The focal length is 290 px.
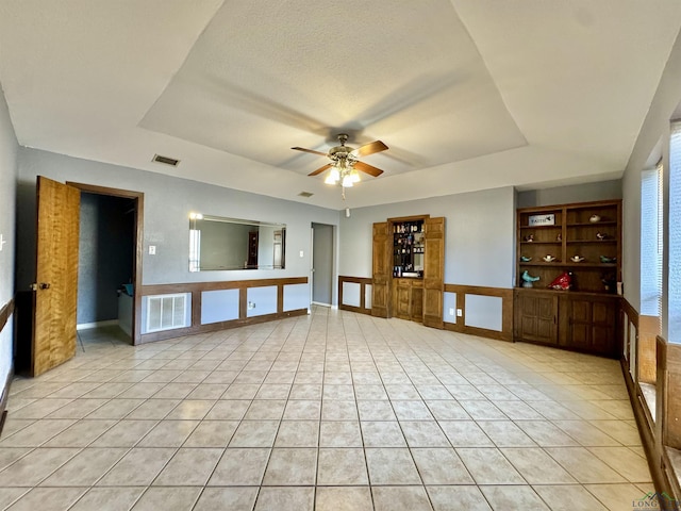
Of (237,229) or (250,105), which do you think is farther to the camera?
(237,229)

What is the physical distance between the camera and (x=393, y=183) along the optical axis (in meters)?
5.22

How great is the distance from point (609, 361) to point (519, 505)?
11.2 ft

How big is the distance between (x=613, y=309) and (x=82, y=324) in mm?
8152

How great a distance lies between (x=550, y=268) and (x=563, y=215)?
0.88m

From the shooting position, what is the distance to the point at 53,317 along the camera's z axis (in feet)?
10.4

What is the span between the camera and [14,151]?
115 inches

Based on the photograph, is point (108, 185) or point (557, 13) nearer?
point (557, 13)

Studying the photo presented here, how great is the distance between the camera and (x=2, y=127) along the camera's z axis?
2.34 metres

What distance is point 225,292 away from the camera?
502cm

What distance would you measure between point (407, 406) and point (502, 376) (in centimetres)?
140

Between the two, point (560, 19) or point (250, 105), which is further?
point (250, 105)

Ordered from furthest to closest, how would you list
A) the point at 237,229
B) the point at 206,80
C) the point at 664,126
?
the point at 237,229
the point at 206,80
the point at 664,126

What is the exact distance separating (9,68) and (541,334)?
6489mm

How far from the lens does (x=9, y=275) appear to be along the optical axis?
8.95 feet

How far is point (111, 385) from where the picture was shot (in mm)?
2758

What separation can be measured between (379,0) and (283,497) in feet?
9.04

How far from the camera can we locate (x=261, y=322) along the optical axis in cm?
555

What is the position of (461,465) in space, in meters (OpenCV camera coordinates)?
(0.75, 1.30, 1.77)

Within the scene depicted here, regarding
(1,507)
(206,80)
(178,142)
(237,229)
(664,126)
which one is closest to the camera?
(1,507)

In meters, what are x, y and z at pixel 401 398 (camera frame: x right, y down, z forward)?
(0.56, 1.31, 2.62)

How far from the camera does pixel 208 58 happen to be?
2.11m

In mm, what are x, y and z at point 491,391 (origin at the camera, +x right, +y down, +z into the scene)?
(1468, 1323, 2789)
